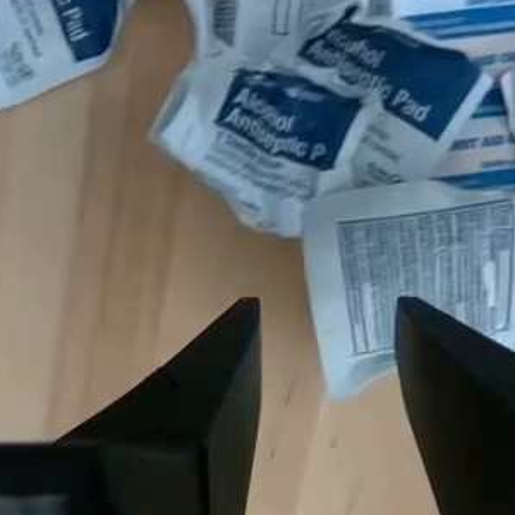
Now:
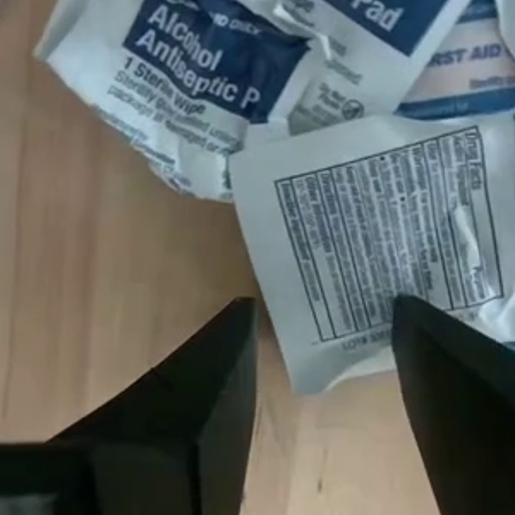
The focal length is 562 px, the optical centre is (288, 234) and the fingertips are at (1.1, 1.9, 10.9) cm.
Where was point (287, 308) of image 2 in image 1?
[332, 328]
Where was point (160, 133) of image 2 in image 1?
[248, 187]
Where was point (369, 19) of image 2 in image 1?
[405, 114]
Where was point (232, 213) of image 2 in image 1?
[299, 246]
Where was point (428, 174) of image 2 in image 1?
[466, 233]
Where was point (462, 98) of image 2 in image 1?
[476, 175]
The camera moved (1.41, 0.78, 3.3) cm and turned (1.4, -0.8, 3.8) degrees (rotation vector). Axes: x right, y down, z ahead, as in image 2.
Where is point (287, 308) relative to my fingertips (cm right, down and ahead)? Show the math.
In image 1: (332, 328)
Lens distortion: small
Corrected for the turn = (332, 328) rotated by (-1.4, 0.8, -3.8) degrees = (347, 339)
Parallax in x = 347 - 287 = 60 px
Pixels from centre = 347 - 288 = 59 px
Depth = (focal length · move right - pixels from centre · move ahead) / parallax = (562 · 1.41 - 59 · 3.3) / 60 = (792.42 - 194.7) / 60 = 597.72 / 60 = 10.0 cm
Right of the camera = (x - centre x) · depth / focal length = (287 - 288) · 10.0 / 562 = 0.0 cm
Down from the camera = (y - centre y) · depth / focal length = (308 - 234) · 10.0 / 562 = 1.3 cm
From the fingertips = (right, down, depth) - fingertips = (0.0, 1.3, 10.0) - (1.1, 1.9, 10.9) = (-1.1, -0.6, -0.9) cm
Between the fingers? yes
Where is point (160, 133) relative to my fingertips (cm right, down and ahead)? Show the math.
In image 1: (248, 187)
Lens distortion: small
Corrected for the turn = (248, 187) rotated by (-1.4, 0.8, -3.8) degrees = (253, 203)
Parallax in x = 253 - 160 = 93 px
Pixels from centre = 253 - 288 = -35 px
Depth = (focal length · move right - pixels from centre · move ahead) / parallax = (562 · 1.41 - (-35) · 3.3) / 93 = (792.42 - (-115.5)) / 93 = 907.92 / 93 = 9.8 cm
Right of the camera = (x - centre x) · depth / focal length = (160 - 288) · 9.8 / 562 = -2.2 cm
Down from the camera = (y - centre y) · depth / focal length = (133 - 234) · 9.8 / 562 = -1.8 cm
From the fingertips = (right, down, depth) - fingertips = (-2.2, -1.8, 9.8) - (1.1, 1.9, 10.9) = (-3.3, -3.7, -1.1) cm
Between the fingers? no
